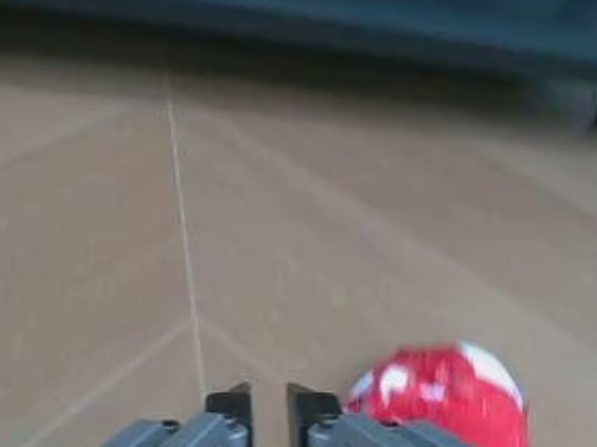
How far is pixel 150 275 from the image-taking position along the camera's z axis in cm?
33.2

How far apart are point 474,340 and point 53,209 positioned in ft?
0.72

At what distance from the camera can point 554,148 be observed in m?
0.56

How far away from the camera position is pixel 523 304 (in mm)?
398

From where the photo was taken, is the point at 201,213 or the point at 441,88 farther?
the point at 441,88

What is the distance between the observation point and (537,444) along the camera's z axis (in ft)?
1.06

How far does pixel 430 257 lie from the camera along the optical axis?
40.8 cm

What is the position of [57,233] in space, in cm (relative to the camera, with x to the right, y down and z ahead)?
(-11.7, 0.5, 33.5)

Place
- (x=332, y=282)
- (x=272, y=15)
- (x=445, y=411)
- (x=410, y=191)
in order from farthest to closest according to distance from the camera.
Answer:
(x=410, y=191) → (x=272, y=15) → (x=332, y=282) → (x=445, y=411)

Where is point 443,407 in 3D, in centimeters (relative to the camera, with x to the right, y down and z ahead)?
(5.3, 6.8, 26.5)

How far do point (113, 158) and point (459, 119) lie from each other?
0.28 meters

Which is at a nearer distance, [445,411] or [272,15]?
[445,411]

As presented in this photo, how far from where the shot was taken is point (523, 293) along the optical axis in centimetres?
40.5

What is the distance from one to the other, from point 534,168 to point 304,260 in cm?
23.1

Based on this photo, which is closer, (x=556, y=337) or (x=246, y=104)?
(x=556, y=337)

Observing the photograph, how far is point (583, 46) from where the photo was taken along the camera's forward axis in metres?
0.49

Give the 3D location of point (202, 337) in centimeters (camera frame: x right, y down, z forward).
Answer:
(-4.3, 5.0, 31.3)

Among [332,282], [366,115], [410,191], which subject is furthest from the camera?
[366,115]

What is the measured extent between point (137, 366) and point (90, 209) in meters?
0.10

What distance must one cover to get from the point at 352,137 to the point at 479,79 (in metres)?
0.19

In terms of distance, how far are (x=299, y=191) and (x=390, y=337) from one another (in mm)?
111

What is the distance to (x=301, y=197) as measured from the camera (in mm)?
416

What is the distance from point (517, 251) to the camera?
43.6 cm
